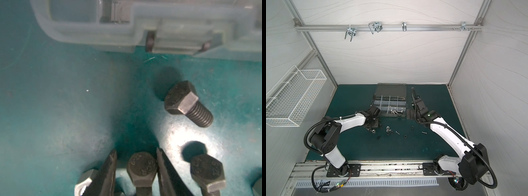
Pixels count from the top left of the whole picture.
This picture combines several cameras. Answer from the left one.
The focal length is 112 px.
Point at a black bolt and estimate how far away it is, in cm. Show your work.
Position in the image: (142, 167)
Edge pixels: (128, 173), (156, 173)
Span in the image = 156 - 128 = 28 px
Real span ≈ 2.2 cm
Depth = focal length * real span / span in the image = 112 * 2.2 / 28 = 8.8 cm
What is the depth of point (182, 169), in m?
0.098
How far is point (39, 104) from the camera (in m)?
0.093
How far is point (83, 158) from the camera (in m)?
0.099
